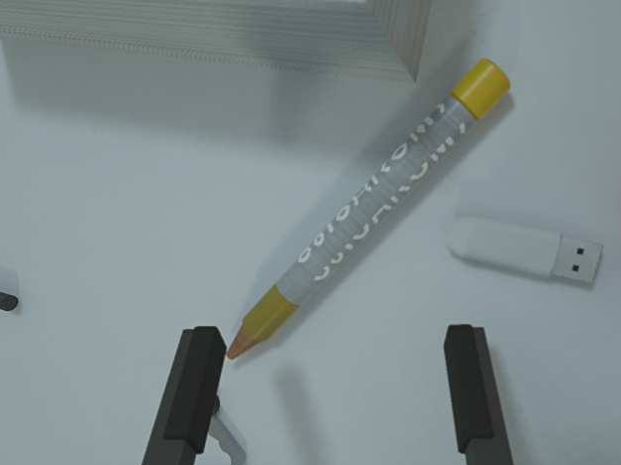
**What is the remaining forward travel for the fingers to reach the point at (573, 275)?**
Approximately 1.3 cm

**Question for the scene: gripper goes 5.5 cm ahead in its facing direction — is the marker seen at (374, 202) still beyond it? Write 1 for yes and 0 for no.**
0

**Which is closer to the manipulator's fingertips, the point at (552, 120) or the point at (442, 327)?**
The point at (442, 327)

